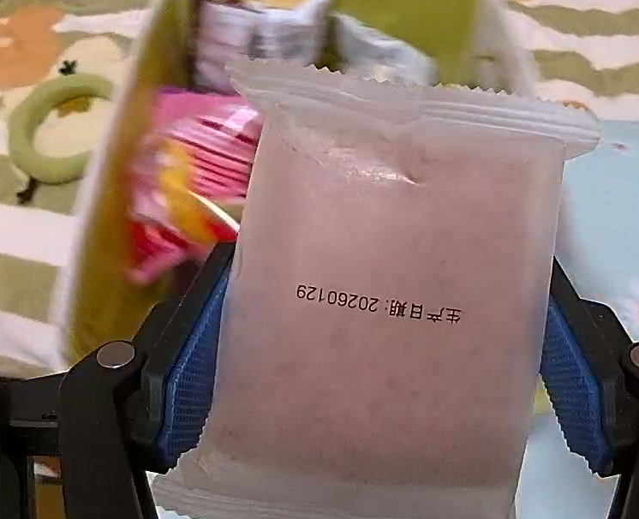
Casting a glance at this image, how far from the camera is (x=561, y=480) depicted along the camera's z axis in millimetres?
304

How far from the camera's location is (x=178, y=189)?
0.825 ft

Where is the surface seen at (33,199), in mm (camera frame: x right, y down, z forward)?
(-373, -55, 616)

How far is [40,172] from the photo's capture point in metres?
0.623

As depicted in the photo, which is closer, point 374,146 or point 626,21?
point 374,146

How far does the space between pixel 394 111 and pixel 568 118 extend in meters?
0.033

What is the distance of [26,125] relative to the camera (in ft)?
2.135

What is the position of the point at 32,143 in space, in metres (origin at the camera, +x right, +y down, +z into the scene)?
(-0.401, -0.134, 0.645)

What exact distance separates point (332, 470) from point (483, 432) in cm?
2.8

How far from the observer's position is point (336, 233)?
0.094 metres

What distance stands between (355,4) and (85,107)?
47.8cm

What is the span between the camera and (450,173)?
0.087 m

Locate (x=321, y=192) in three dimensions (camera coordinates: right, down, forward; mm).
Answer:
(0, -12, 96)

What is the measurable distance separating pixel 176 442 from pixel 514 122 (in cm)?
7.7

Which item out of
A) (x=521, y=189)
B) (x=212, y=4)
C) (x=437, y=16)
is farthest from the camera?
(x=437, y=16)

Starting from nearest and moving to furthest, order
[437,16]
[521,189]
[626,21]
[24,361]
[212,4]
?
[521,189]
[212,4]
[437,16]
[24,361]
[626,21]

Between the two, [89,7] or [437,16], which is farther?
[89,7]

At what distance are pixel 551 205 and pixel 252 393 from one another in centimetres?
6.3

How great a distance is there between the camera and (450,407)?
3.53 inches

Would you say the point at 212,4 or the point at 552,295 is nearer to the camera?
the point at 552,295

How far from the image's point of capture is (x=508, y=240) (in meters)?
0.085

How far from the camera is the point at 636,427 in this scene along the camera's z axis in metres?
0.065

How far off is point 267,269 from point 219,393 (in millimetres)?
26
